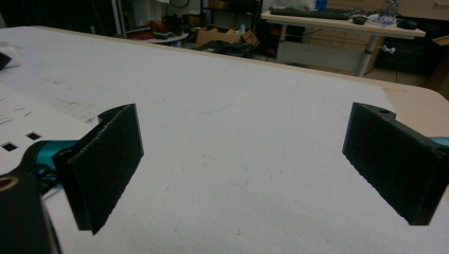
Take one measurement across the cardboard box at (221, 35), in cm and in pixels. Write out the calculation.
Real size: about 65.8 cm
Opposite edges: (197, 36), (254, 35)
Size in pixels = sqrt((254 - 197)^2 + (36 - 35)^2) = 57 px
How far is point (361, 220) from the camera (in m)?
0.15
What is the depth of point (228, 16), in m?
2.94
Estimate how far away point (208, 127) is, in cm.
23.2
